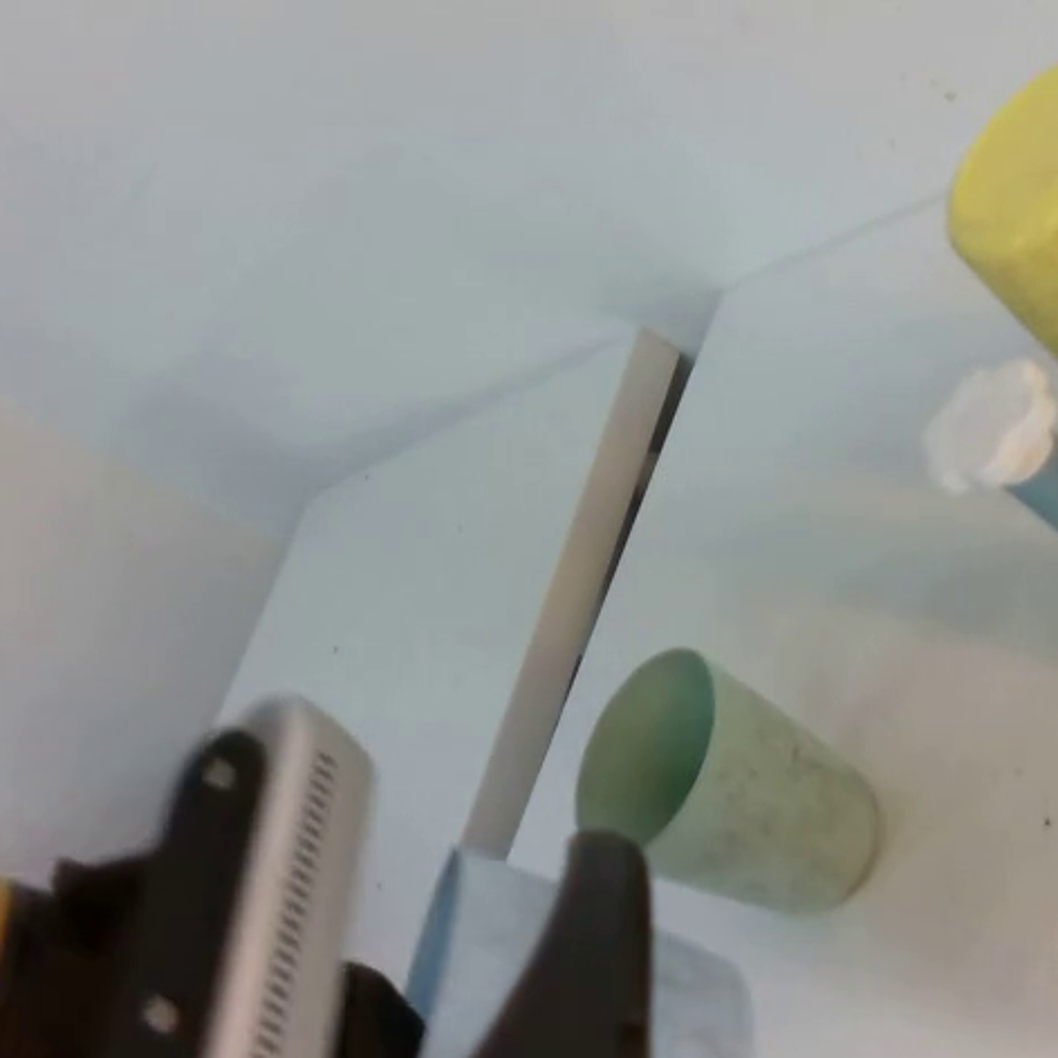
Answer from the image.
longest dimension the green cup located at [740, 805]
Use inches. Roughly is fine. 4 in, roughly.
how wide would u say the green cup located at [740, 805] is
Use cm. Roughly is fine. Around 6 cm across.
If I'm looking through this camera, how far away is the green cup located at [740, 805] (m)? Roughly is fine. Maybe 0.38 m.
